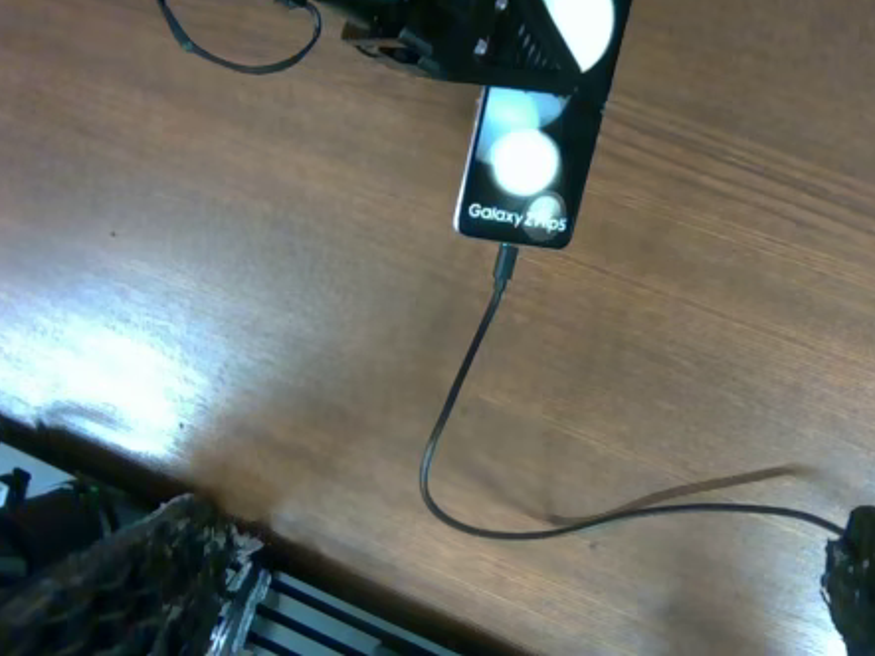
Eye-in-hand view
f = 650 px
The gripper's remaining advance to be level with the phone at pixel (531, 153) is 257mm.
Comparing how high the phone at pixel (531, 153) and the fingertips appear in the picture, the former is higher.
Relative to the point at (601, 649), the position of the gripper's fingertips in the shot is higher.
